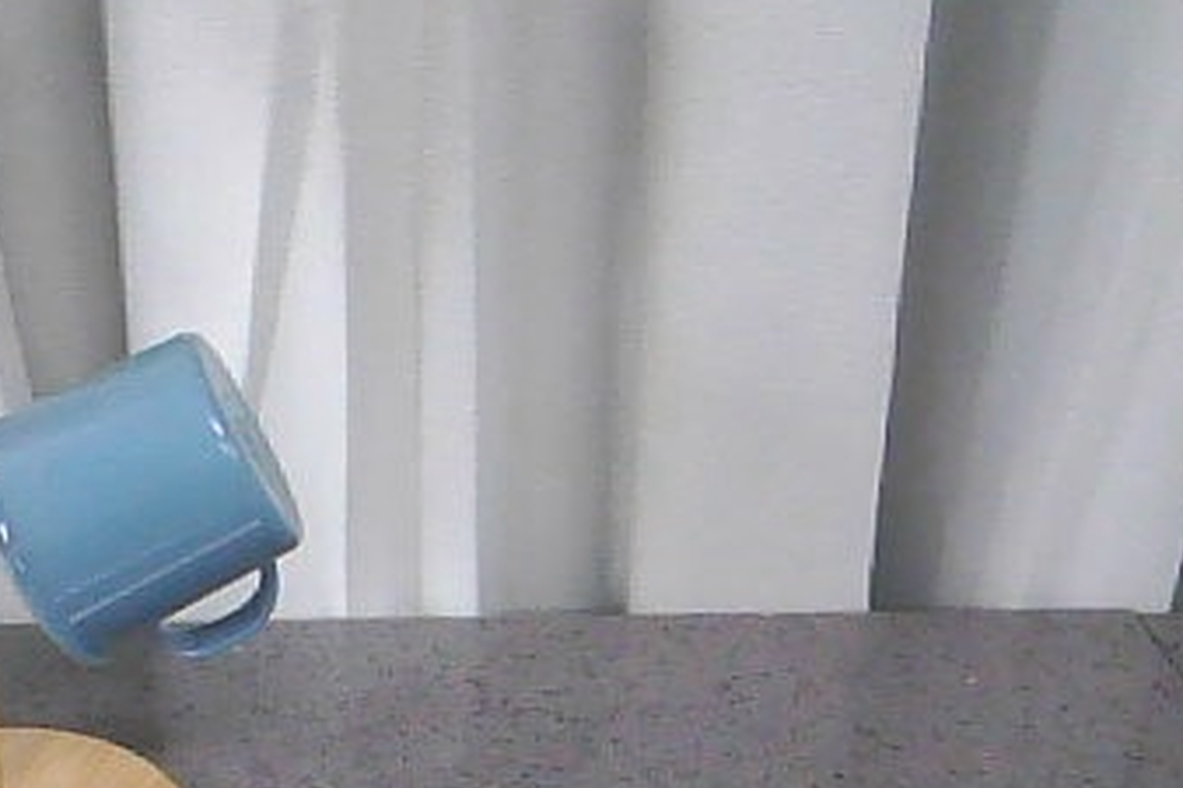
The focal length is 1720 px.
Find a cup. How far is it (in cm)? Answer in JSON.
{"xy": [134, 492], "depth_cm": 44.5}
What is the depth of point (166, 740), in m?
0.596
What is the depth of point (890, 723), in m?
0.613
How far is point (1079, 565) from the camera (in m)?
0.675
